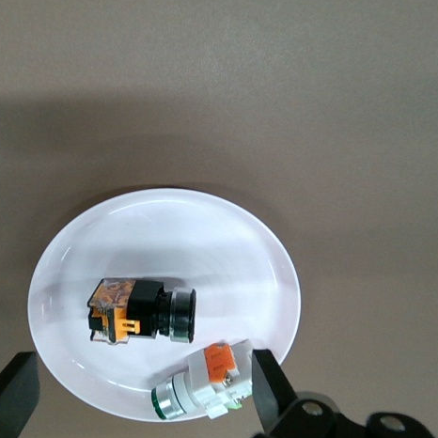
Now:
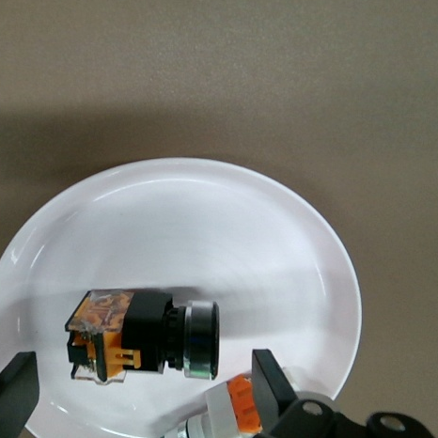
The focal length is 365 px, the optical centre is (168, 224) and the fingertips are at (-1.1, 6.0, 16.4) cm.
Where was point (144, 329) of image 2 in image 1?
[142, 307]
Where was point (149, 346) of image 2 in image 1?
[146, 318]
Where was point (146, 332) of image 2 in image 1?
[143, 308]
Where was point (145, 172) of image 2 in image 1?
[146, 196]
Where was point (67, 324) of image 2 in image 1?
[88, 302]
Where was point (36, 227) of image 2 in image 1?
[65, 233]
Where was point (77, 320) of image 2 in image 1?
[95, 300]
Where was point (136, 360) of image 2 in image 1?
[136, 328]
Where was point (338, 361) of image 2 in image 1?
[285, 334]
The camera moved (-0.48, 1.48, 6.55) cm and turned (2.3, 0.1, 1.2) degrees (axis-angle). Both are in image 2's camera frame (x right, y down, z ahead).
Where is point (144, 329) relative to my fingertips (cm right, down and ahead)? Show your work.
Match in image 1: (142, 307)
Lens distortion: small
Without the rotation = (142, 307) rotated by (-2.3, -0.1, -1.2) degrees = (143, 323)
Disparity in y = 323 - 329 = -6 px, too small to triangulate
Depth: about 15.6 cm
Right of the camera = (x - centre x) * depth / focal length = (144 - 168) * 15.6 / 365 = -1.0 cm
Down from the camera = (y - centre y) * depth / focal length = (329 - 224) * 15.6 / 365 = 4.5 cm
Offset = (right, down, depth) - fingertips = (-1.0, 4.5, 15.6) - (-1.1, 6.0, 16.4) = (0.1, -1.5, -0.8) cm
Between the fingers? maybe
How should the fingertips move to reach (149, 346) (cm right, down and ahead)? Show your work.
Match in image 1: (146, 318)
Lens distortion: small
Without the rotation = (146, 318) rotated by (-2.3, -0.1, -1.2) degrees = (147, 334)
Disparity in y = 334 - 346 = -12 px
Pixels from centre = 334 - 224 = 110 px
Depth = (focal length * move down - pixels from centre * move ahead) / disparity = (365 * 1.48 - 110 * 6.55) / (-12) = (540.2 - 720.5) / (-12) = -180.3 / (-12) = 15.0 cm
Right of the camera = (x - centre x) * depth / focal length = (149 - 168) * 15.0 / 365 = -0.8 cm
Down from the camera = (y - centre y) * depth / focal length = (346 - 224) * 15.0 / 365 = 5.0 cm
Offset = (right, down, depth) - fingertips = (-0.8, 5.0, 15.0) - (-1.1, 6.0, 16.4) = (0.3, -1.0, -1.4) cm
Between the fingers? maybe
